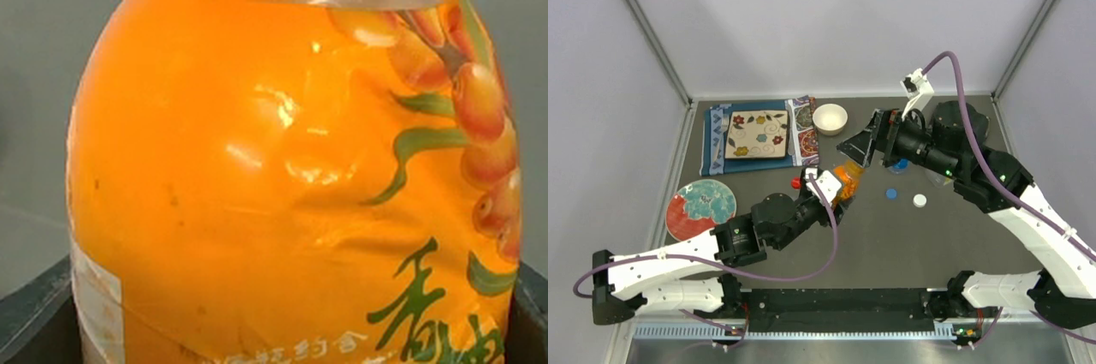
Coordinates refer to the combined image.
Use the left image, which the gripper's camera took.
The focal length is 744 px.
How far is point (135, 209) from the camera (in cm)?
8.2
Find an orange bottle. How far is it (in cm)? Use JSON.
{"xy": [278, 247], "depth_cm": 7.8}
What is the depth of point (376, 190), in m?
0.079
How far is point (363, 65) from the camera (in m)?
0.079
